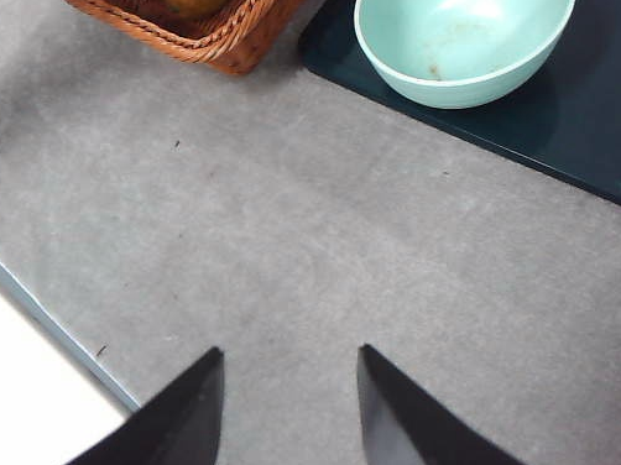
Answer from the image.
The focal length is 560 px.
the grey desk at pixel (316, 245) depth from viewpoint (millimeters): 352
distance from camera to pixel (548, 76) (millimeters): 351
the bowl at pixel (464, 10) distance to camera (millimeters): 378
viewer distance to pixel (396, 225) (millimeters): 343
